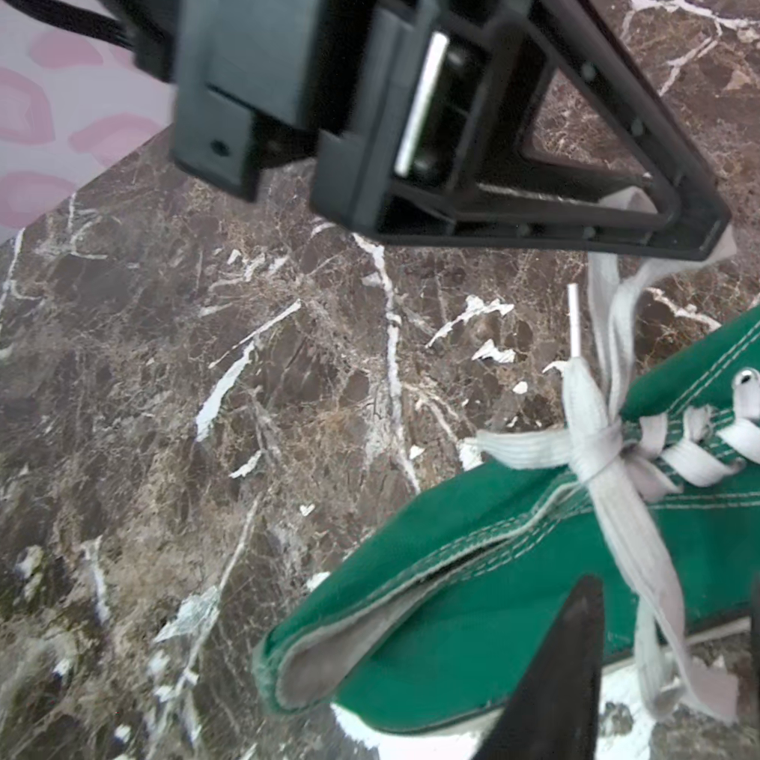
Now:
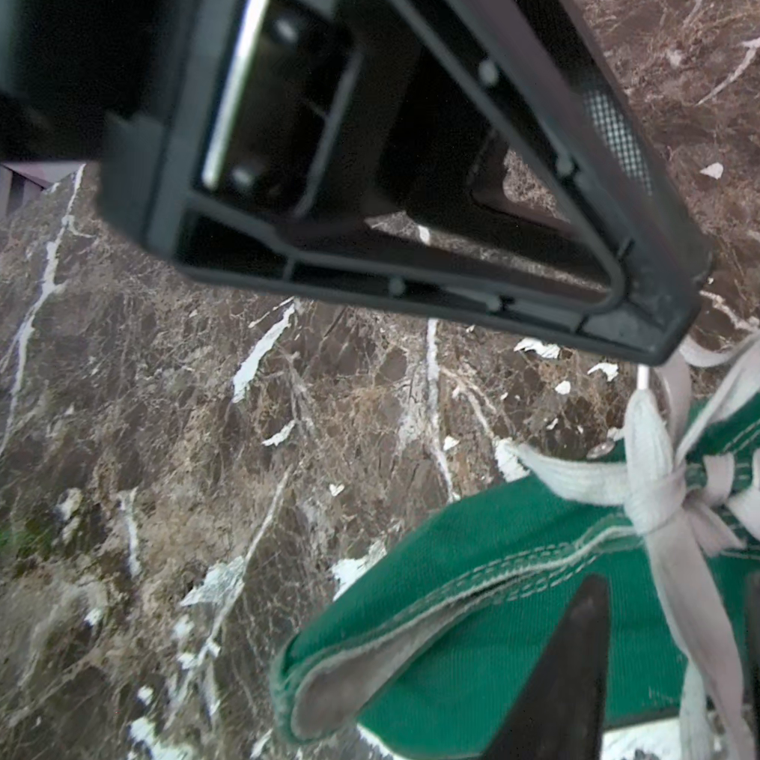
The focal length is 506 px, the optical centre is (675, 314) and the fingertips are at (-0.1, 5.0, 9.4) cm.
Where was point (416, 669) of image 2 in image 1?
[390, 645]
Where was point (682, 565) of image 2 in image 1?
[622, 506]
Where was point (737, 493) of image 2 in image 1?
[670, 445]
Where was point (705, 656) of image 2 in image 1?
[651, 590]
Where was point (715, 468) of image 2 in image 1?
[650, 426]
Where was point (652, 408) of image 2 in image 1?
[585, 371]
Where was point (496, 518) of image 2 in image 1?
[460, 500]
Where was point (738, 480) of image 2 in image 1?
[671, 434]
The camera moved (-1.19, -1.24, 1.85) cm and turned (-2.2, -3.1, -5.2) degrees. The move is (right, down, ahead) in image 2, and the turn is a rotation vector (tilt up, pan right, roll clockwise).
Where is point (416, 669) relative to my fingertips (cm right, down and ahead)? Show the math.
Same point in image 1: (390, 645)
Lens distortion: small
Without the rotation = (390, 645) rotated by (2.2, 3.1, 5.2) degrees = (405, 585)
Shift in y = 585 - 669 = -84 px
Pixels from centre = 585 - 314 = 271 px
Depth = (focal length · move down - pixels from centre · move ahead) / shift = (506 · (-1.24) - 271 · 1.85) / (-84) = (-627.44 - 501.35) / (-84) = -1128.79 / (-84) = 13.4 cm
Right of the camera ≈ -6.8 cm
Down from the camera ≈ 8.8 cm
Offset = (right, down, depth) - fingertips = (-6.8, 8.8, 13.4) - (-0.1, 5.0, 9.4) = (-6.7, 3.8, 4.0) cm
Between the fingers? no
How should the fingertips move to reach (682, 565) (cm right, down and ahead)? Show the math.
Same point in image 1: (622, 506)
Lens distortion: small
Without the rotation = (622, 506) rotated by (2.2, 3.1, 5.2) degrees = (634, 479)
Shift in y = 479 - 565 = -86 px
Pixels from centre = 479 - 314 = 165 px
Depth = (focal length · move down - pixels from centre · move ahead) / shift = (506 · (-1.24) - 165 · 1.85) / (-86) = (-627.44 - 305.25) / (-86) = -932.69 / (-86) = 10.8 cm
Right of the camera ≈ 0.2 cm
Down from the camera ≈ 5.0 cm
Offset = (right, down, depth) - fingertips = (0.2, 5.0, 10.8) - (-0.1, 5.0, 9.4) = (0.3, 0.0, 1.4) cm
Between the fingers? maybe
